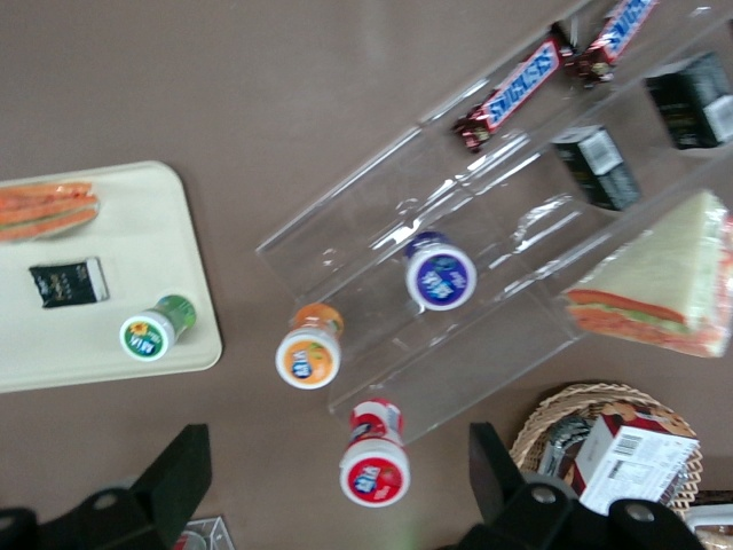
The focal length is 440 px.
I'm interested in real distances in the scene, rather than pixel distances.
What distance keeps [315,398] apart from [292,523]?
0.711ft

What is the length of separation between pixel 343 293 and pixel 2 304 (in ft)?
1.451

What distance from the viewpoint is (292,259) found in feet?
1.782

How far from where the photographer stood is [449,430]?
0.605m

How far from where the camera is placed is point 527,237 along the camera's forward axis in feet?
1.731

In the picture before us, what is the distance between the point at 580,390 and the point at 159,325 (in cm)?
51.3

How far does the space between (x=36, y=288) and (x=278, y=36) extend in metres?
0.437

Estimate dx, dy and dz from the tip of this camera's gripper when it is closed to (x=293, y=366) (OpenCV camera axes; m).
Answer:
(-0.059, 0.027, 0.237)

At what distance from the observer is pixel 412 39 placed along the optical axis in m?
0.472

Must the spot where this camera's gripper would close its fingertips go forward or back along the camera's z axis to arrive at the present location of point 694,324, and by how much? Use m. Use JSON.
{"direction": "forward", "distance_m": 0.131}

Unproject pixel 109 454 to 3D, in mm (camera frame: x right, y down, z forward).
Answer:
(-377, 257, 628)

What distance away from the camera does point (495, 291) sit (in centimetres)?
54.7

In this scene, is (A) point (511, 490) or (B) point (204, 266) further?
(B) point (204, 266)

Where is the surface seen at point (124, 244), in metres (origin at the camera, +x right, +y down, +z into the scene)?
(-0.305, -0.038, 0.542)

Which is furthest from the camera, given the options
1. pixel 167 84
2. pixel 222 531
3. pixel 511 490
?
pixel 222 531

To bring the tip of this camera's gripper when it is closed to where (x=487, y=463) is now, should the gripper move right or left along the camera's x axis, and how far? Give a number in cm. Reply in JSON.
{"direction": "right", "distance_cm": 4.0}

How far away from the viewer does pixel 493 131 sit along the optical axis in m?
0.456

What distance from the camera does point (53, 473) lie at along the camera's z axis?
639 mm

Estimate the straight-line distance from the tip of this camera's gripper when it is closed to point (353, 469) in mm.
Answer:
219

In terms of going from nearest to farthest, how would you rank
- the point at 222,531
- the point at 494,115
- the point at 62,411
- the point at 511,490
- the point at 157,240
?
the point at 511,490, the point at 494,115, the point at 157,240, the point at 62,411, the point at 222,531

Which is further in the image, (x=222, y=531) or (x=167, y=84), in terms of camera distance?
(x=222, y=531)

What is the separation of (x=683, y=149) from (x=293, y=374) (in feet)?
1.336

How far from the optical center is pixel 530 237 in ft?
1.730

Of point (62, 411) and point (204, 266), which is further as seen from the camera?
point (62, 411)

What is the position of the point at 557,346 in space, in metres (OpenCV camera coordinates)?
(0.204, 0.078, 0.484)

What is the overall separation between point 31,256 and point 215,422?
316mm

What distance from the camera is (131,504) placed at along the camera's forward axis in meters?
0.094
